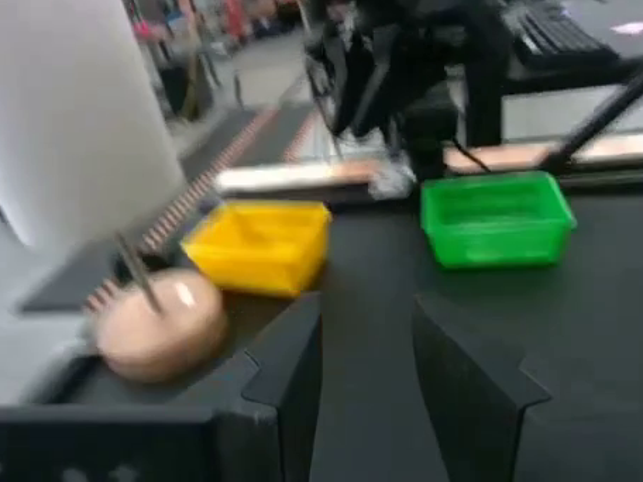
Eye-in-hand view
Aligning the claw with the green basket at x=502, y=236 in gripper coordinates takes 7.3 inches right and 4.8 inches down.
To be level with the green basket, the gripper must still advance 15.2 inches.
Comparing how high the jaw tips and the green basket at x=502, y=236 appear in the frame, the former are lower.
